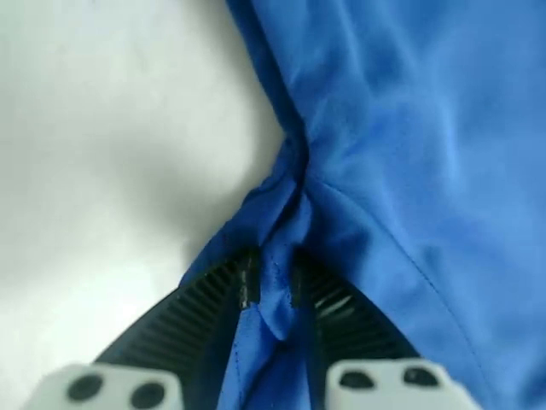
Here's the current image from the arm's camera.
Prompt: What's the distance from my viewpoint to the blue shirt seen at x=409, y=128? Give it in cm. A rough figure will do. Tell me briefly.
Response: Around 12 cm.

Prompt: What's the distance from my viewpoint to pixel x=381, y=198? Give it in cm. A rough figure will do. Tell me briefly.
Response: Around 12 cm.

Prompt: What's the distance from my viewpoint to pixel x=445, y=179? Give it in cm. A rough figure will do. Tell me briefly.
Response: Around 13 cm.

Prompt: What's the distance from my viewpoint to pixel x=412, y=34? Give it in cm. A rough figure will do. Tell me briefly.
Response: Around 12 cm.

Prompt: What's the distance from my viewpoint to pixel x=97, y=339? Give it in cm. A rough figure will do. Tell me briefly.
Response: Around 13 cm.

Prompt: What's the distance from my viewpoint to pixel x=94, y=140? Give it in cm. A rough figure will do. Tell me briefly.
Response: Around 11 cm.

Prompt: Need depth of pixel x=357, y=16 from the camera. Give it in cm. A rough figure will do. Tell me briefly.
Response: 11 cm from the camera.

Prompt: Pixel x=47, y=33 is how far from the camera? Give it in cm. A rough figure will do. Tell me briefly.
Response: Looks like 10 cm.

